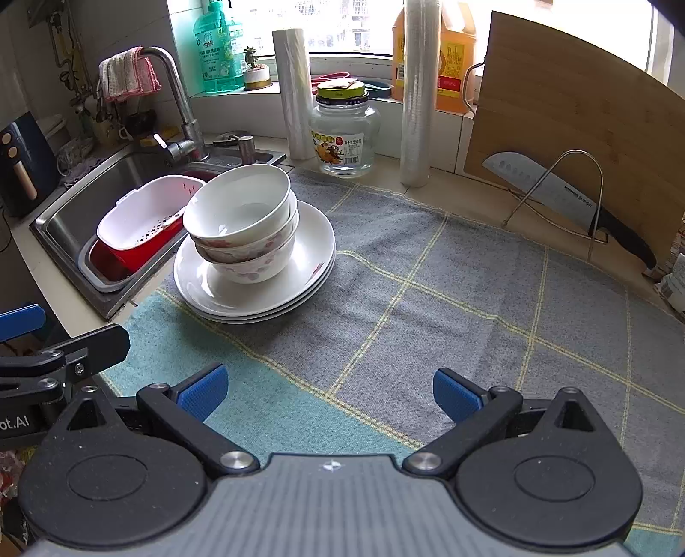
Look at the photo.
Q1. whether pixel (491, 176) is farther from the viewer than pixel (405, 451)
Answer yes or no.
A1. Yes

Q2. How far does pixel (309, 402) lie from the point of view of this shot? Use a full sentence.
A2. From where the picture was taken, pixel (309, 402) is about 27.0 cm away.

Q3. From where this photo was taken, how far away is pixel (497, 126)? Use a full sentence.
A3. The distance from the camera to pixel (497, 126) comes out to 33.9 cm.

